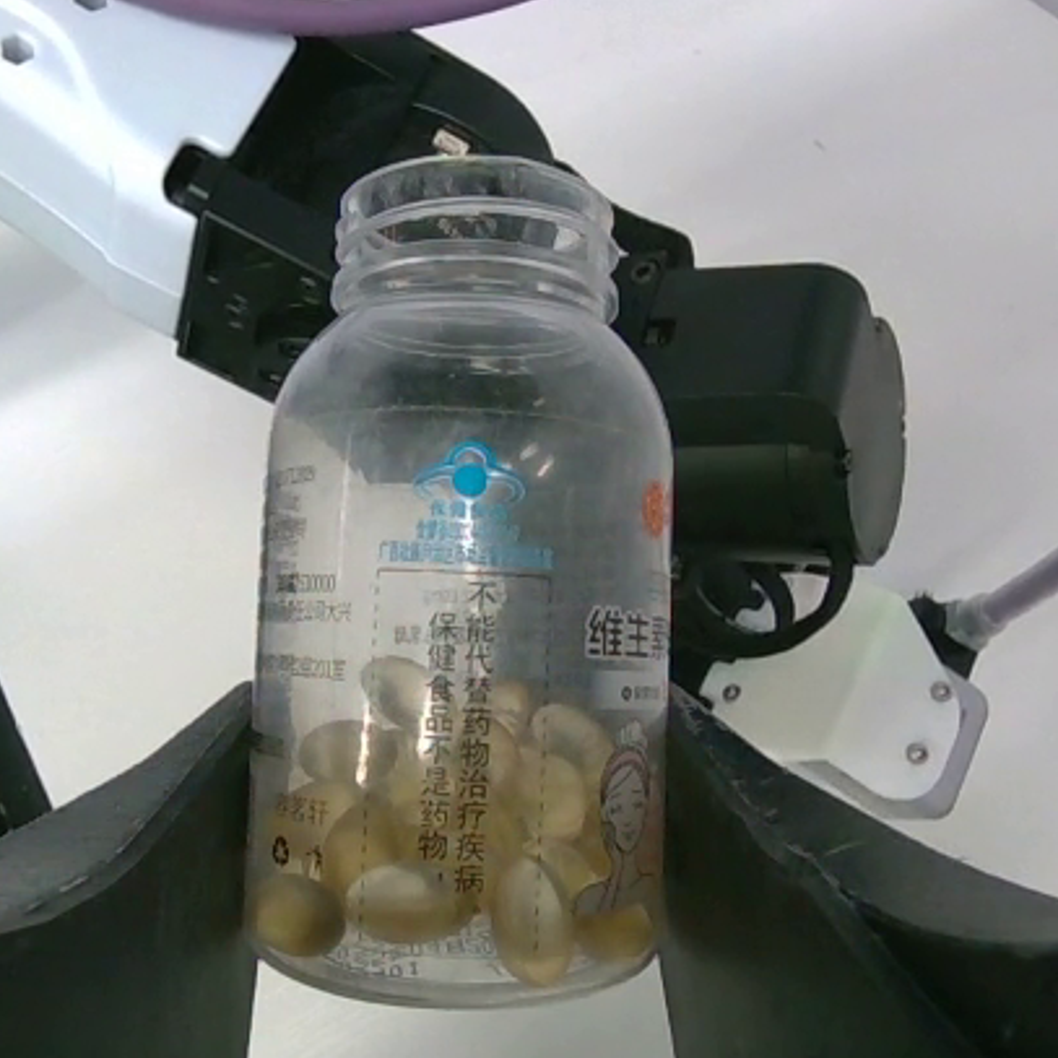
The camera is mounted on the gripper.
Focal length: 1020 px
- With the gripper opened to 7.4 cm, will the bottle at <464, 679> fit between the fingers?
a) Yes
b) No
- a) Yes
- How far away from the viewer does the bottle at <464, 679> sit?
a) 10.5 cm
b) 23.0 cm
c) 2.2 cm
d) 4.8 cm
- a) 10.5 cm
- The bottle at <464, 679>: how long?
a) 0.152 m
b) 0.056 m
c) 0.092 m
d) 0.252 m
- c) 0.092 m
